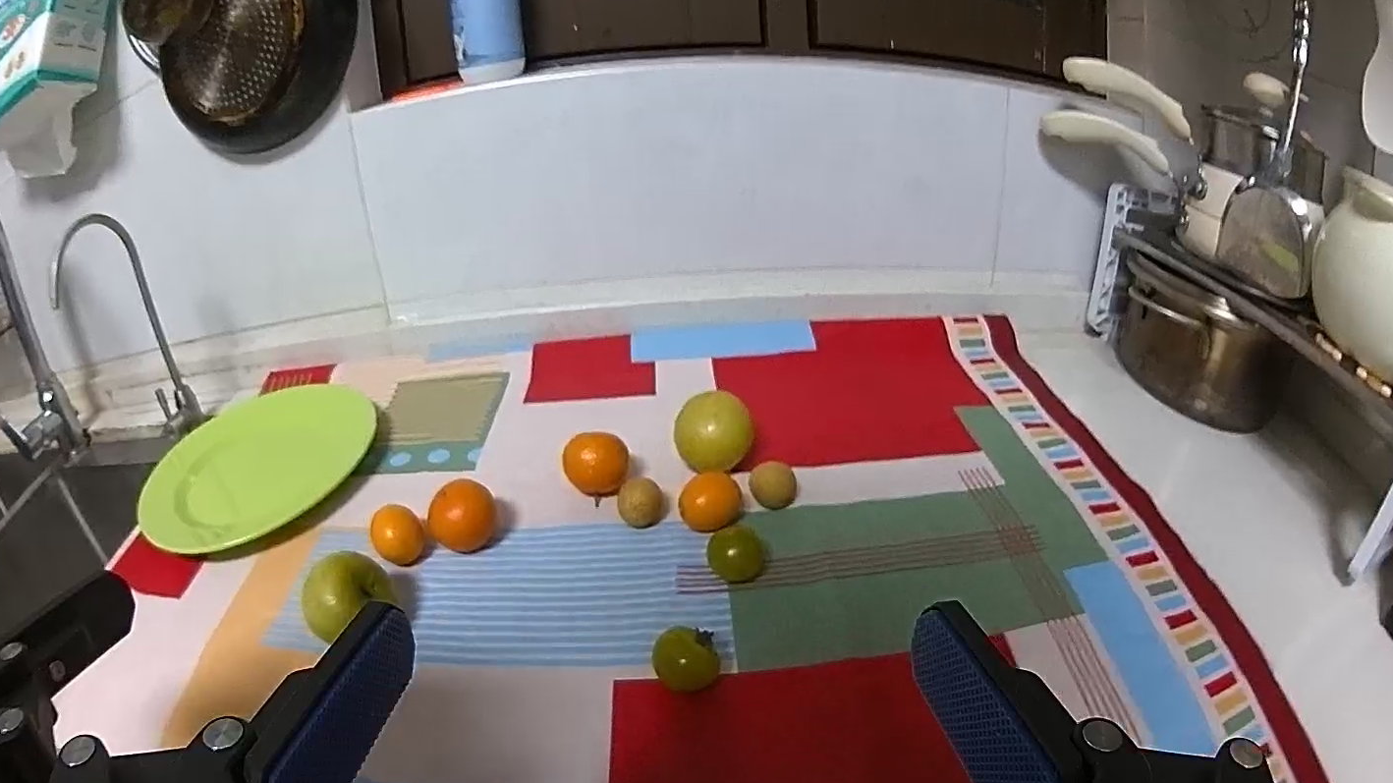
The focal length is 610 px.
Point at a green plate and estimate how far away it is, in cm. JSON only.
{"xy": [269, 454], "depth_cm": 41.5}
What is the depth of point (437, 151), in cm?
45.1
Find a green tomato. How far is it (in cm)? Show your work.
Position in the image: (684, 658)
Edges: (651, 659), (720, 659)
Size in pixels = 720 - 651 = 69 px
True size ≈ 2.9 cm
Distance from the camera = focal length · true size / size in pixels = 610 · 2.9 / 69 = 25.6 cm
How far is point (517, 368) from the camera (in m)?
0.502
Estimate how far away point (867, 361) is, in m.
0.474
